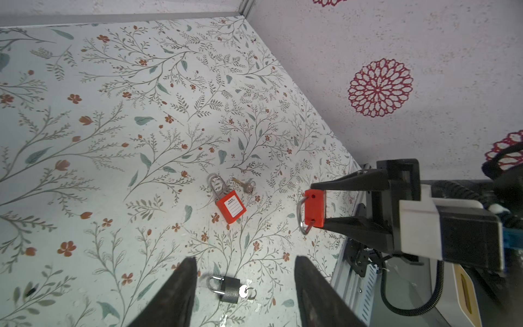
Before I go further, how long is the red padlock seen at x=229, y=205? Tell me briefly. Somewhere around 0.091m.
Quick check: width of the red padlock seen at x=229, y=205? Tell me briefly. Close to 0.042m.
distance from camera to the key seen at x=248, y=186? Tell me briefly. Maybe 0.390m.
How far off is the black padlock seen at x=227, y=293 from whoever took this picture? Tell me briefly. Close to 0.285m.
Tell me how far into the scene the red padlock seen at x=229, y=205 sits, measured from the camera. Answer in a sentence. It's 0.336m away.
